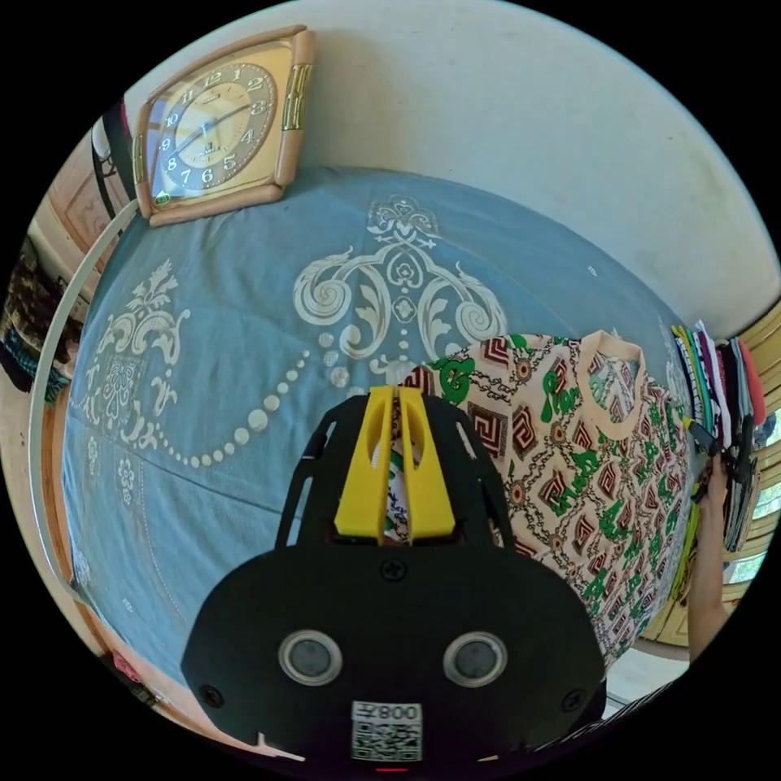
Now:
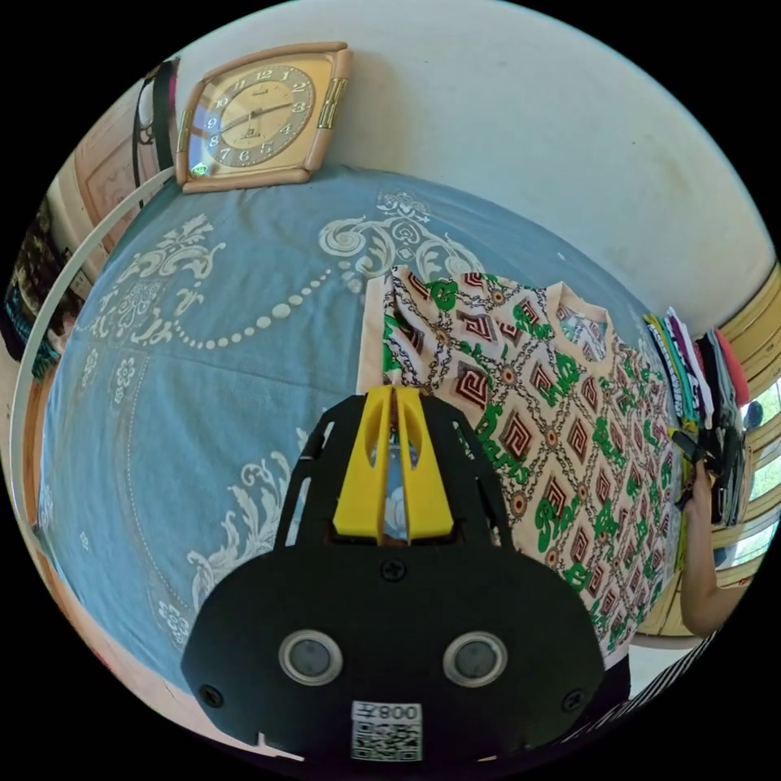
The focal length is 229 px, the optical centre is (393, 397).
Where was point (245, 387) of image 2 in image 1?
[239, 514]
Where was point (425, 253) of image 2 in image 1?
[429, 304]
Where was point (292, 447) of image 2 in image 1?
hidden
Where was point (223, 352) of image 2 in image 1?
[209, 472]
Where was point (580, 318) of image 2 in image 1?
[612, 363]
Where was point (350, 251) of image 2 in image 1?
[332, 316]
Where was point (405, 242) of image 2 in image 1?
[404, 289]
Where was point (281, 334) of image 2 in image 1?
[262, 454]
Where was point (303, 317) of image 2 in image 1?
[282, 430]
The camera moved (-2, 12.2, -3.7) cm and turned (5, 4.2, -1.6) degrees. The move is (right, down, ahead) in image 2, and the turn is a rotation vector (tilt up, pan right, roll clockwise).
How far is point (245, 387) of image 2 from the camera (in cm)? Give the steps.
In image 1: (239, 514)
Lens distortion: too large to triangulate
Depth by eye ≈ 17.9 cm
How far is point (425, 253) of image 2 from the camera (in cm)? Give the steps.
In image 1: (429, 304)
Lens distortion: too large to triangulate
Depth by eye ≈ 28.1 cm
